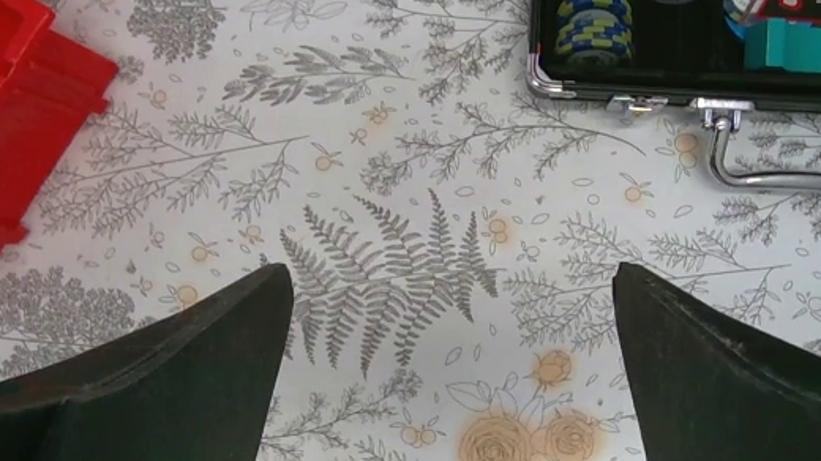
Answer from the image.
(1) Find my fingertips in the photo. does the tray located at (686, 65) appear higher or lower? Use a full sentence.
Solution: The tray located at (686, 65) is higher in the photo.
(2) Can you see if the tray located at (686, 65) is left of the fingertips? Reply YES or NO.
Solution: NO
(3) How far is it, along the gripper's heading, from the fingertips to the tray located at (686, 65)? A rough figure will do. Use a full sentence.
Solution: Along the gripper's pointing direction, the tray located at (686, 65) lies ahead of the fingertips by 18 cm.
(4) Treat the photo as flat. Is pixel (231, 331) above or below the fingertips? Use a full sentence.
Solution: Pixel (231, 331) appears below the fingertips in the photo.
